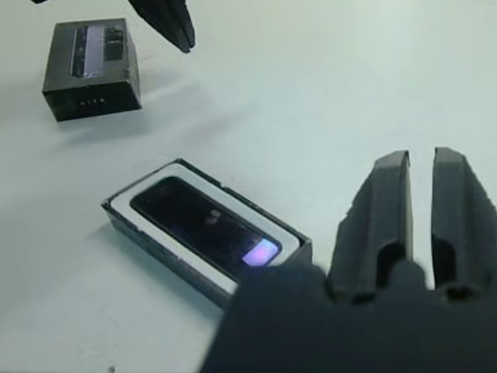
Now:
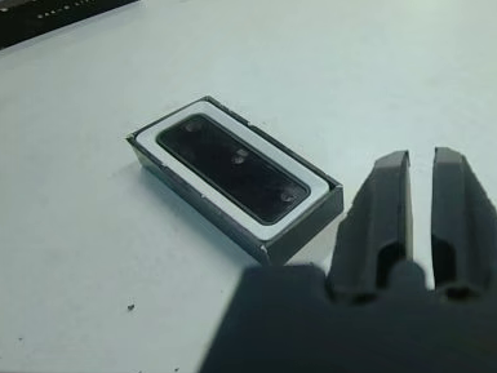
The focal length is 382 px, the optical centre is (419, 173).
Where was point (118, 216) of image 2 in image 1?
[93, 279]
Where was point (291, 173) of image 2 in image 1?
[262, 231]
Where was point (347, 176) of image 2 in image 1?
[315, 230]
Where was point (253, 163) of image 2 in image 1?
[226, 223]
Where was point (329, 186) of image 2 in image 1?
[299, 242]
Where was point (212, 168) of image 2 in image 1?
[186, 230]
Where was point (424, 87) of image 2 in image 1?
[383, 138]
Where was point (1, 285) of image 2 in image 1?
out of view
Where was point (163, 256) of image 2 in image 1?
[140, 317]
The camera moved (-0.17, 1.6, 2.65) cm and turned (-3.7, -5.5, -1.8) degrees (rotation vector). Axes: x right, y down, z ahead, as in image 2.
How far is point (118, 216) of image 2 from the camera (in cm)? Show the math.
Match in image 1: (93, 279)
Lens distortion: small
With the camera's turn undone = (93, 279) rotated by (3.7, 5.5, 1.8) degrees = (153, 238)
Parallax in x = 153 − 118 = 35 px
Pixels from centre = 153 − 419 = -266 px
Depth = (focal length × move right − pixels from centre × move ahead) / parallax = (382 × (-0.17) − (-266) × 2.65) / 35 = (-64.94 − (-704.9)) / 35 = 639.96 / 35 = 18.3 cm
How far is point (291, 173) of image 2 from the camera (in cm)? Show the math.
Match in image 1: (262, 231)
Lens distortion: small
With the camera's turn undone = (262, 231) rotated by (3.7, 5.5, 1.8) degrees = (303, 200)
Parallax in y = 200 − 173 = 27 px
Pixels from centre = 200 − 173 = 27 px
Depth = (focal length × move down − pixels from centre × move ahead) / parallax = (382 × 1.6 − 27 × 2.65) / 27 = (611.2 − 71.55) / 27 = 539.65 / 27 = 20.0 cm
